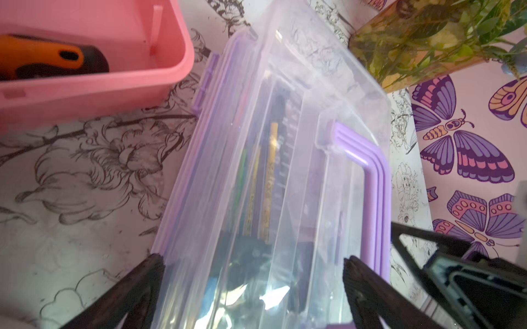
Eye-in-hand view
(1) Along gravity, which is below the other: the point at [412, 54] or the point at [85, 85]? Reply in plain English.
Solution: It's the point at [85, 85].
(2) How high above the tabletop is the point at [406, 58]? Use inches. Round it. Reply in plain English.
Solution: Its height is 3 in.
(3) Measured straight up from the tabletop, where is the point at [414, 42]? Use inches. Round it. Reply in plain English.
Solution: It's 4 in up.
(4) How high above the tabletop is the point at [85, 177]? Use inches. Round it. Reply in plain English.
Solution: Its height is 0 in.
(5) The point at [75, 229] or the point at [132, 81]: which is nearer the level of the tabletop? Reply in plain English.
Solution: It's the point at [75, 229].
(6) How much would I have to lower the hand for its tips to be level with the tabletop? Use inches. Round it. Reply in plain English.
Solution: The tips are 4 in up.
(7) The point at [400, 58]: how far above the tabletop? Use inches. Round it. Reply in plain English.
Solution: Its height is 3 in.
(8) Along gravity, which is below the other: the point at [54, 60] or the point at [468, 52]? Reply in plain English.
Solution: It's the point at [54, 60].
